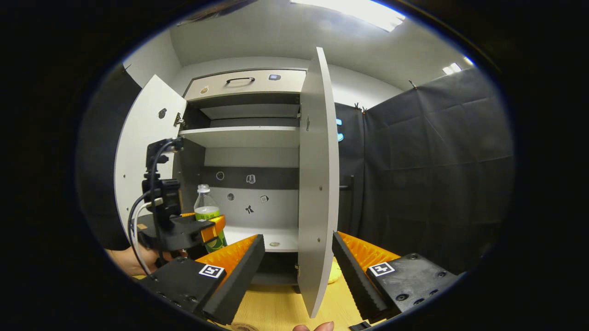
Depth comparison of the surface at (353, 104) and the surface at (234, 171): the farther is the surface at (353, 104).
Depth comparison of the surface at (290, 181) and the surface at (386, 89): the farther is the surface at (386, 89).
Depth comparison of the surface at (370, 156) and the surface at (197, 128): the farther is the surface at (370, 156).
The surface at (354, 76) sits 151.7 cm from the camera.
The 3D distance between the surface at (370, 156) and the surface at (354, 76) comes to 137.3 cm.
